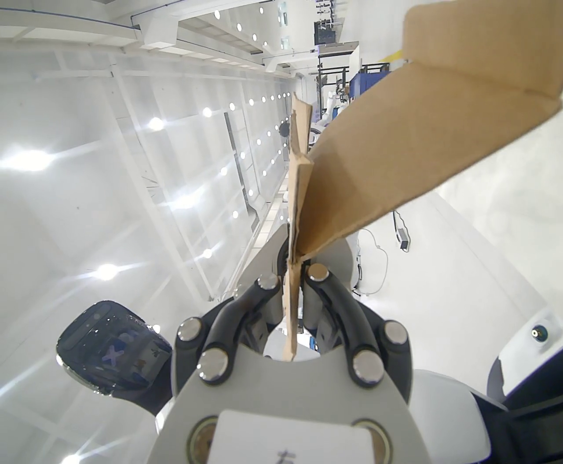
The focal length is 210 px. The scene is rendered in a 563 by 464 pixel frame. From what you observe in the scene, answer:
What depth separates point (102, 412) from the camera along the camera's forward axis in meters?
2.606

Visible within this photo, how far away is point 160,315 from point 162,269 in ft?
2.650

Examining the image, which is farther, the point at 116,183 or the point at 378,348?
the point at 116,183

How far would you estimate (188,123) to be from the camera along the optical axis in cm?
455.5

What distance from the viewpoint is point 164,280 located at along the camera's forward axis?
3.769m

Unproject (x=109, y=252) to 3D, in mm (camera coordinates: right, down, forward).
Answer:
(-2776, 457, 3037)

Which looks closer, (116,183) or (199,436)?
(199,436)

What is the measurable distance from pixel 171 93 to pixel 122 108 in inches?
48.84

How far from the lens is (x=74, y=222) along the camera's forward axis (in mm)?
2684

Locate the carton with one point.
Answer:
(396, 145)

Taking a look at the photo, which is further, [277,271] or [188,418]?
[277,271]

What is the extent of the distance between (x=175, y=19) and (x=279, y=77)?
171.13 inches

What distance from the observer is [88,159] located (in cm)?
286.9

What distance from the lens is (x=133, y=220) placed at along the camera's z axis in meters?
3.385

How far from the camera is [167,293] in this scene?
3.777 meters

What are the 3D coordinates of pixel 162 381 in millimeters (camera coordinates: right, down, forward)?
(-273, 336, 416)

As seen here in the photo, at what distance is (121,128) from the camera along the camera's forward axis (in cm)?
332.5

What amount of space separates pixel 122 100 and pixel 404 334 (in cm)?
488.4
